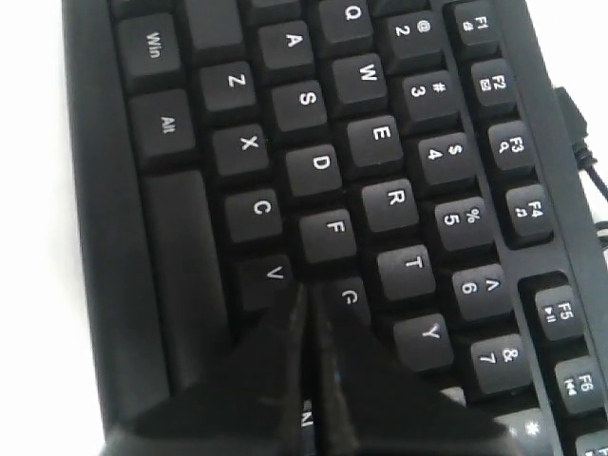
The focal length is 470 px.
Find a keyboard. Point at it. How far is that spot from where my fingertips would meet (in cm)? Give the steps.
Where the fingertips would meet: at (309, 341), depth ≈ 12.0 cm
Keyboard: at (368, 149), depth ≈ 13.2 cm
Ahead = object depth − fingertip depth = 13.2 − 12.0 = 1.2 cm
Right of the fingertips ≈ 1.7 cm
Down from the fingertips ≈ -5.1 cm
Distance = √(ahead² + right² + down²) = √(1.2² + 1.7² + (-5.1)²) = 5.5 cm
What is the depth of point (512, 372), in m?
0.124
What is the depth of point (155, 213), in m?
0.128
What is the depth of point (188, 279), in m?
0.125
